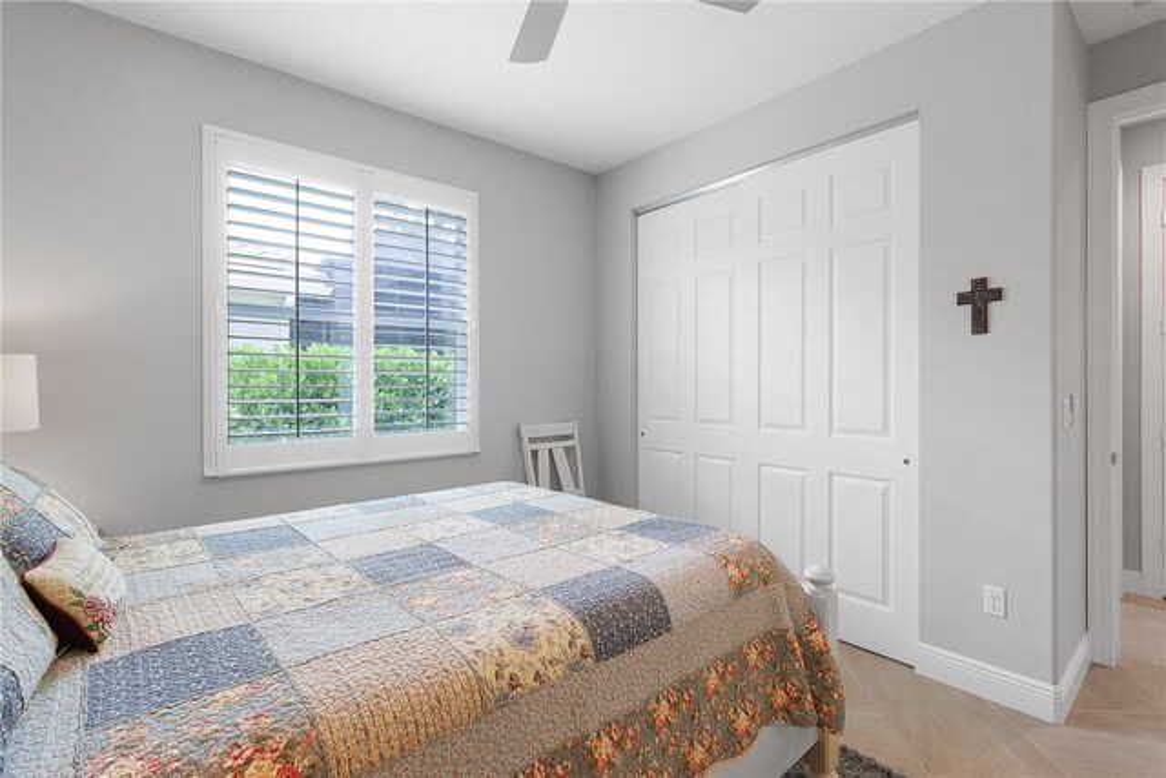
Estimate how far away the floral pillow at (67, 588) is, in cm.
110.3
